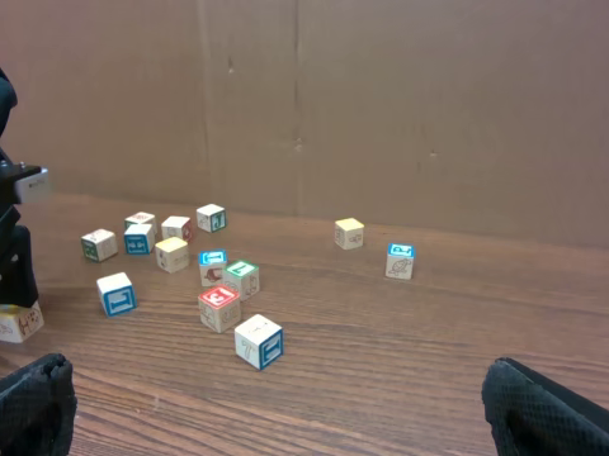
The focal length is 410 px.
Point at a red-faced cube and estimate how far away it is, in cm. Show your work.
Position in the image: (220, 302)
Opposite edges: (217, 287), (223, 331)
Size in the image = √((223 − 217)² + (331 − 287)²) = 44 px
Real size ≈ 4.3 cm
Distance = focal length × real size ÷ size in the image = 410 × 4.3 ÷ 44 = 40.1 cm
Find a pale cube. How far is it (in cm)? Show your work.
Position in the image: (400, 251)
Opposite edges: (398, 277), (402, 244)
Size in the image = √((402 − 398)² + (277 − 244)²) = 33 px
Real size ≈ 3.8 cm
Distance = focal length × real size ÷ size in the image = 410 × 3.8 ÷ 33 = 47.2 cm
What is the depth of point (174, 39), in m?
0.61
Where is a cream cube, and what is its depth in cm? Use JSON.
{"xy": [17, 322], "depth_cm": 38.0}
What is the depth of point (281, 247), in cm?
55.9
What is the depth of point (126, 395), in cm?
32.8
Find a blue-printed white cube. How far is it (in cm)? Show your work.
Position in the image: (118, 298)
Opposite edges: (111, 276), (122, 313)
Size in the image = √((122 − 111)² + (313 − 276)²) = 39 px
Real size ≈ 4.0 cm
Distance = focal length × real size ÷ size in the image = 410 × 4.0 ÷ 39 = 42.1 cm
